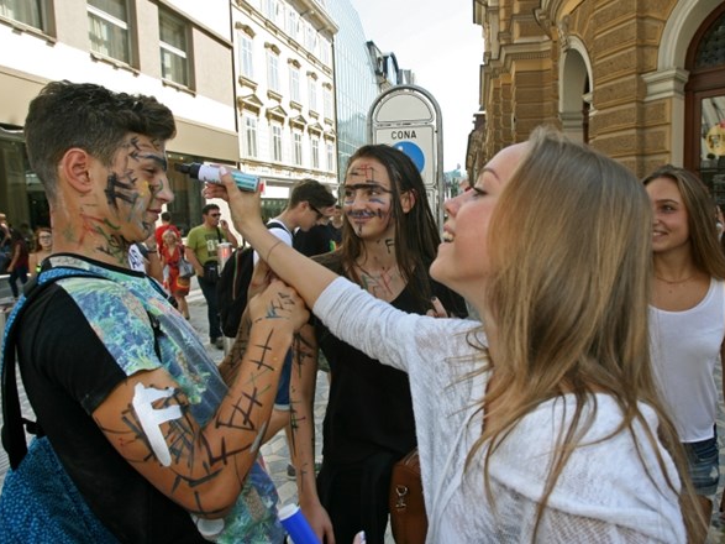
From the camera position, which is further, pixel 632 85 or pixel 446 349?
pixel 632 85

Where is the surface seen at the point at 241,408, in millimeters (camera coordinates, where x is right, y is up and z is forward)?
(-252, -285, 1089)

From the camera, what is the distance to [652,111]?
7.40 meters

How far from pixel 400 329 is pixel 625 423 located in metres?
0.65

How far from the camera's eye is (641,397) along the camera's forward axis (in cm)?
91

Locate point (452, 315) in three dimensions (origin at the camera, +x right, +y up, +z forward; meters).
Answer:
(0.37, -0.18, 2.11)

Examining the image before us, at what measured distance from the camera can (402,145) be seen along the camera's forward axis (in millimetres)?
5649

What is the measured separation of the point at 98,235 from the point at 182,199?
1869cm

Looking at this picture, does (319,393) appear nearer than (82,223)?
No

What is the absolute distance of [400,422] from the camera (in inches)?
72.9

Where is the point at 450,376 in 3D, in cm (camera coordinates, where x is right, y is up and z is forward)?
(20, -24, 119)

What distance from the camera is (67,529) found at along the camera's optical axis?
108 cm

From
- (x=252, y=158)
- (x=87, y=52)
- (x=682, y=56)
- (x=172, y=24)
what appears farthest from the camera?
(x=252, y=158)

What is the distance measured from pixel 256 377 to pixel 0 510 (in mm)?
587

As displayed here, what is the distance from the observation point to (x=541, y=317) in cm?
96

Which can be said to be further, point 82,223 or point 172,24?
point 172,24

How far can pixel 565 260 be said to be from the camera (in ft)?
3.09

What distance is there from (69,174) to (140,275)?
278 millimetres

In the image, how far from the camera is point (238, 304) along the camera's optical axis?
2.32 m

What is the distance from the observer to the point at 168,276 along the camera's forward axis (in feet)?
27.4

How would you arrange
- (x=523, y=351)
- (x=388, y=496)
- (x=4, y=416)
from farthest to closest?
(x=388, y=496) > (x=4, y=416) > (x=523, y=351)

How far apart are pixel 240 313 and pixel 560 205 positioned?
1.60m

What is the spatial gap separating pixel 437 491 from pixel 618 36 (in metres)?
8.31
